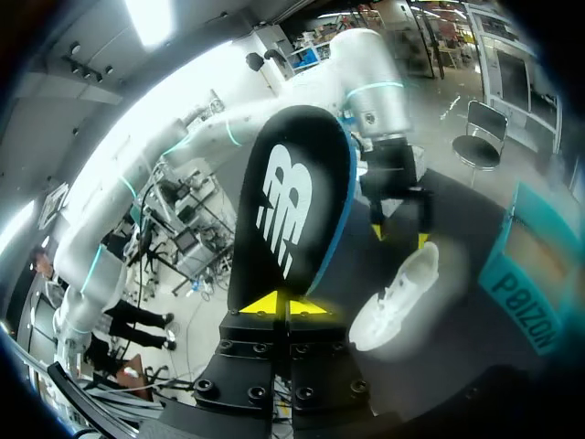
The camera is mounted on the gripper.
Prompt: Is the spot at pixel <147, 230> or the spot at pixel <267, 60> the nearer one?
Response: spot at pixel <147, 230>

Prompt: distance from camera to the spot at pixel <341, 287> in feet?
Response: 1.6

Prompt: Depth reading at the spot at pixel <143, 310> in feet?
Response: 4.8

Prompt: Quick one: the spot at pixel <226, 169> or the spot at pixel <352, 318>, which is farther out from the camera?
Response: spot at pixel <226, 169>

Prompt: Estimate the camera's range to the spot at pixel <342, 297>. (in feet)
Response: 1.6

